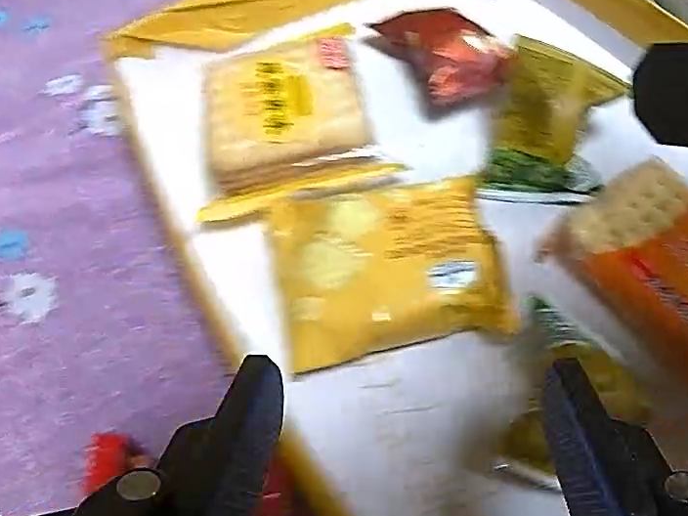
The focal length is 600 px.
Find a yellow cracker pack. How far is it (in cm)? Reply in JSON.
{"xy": [389, 268], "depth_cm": 18.7}
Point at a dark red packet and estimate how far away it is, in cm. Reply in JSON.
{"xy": [449, 51], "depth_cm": 25.4}
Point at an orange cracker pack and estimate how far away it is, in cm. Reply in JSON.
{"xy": [650, 245], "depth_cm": 19.8}
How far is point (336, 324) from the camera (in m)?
0.18
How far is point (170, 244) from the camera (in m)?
0.22
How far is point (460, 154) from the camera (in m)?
0.25
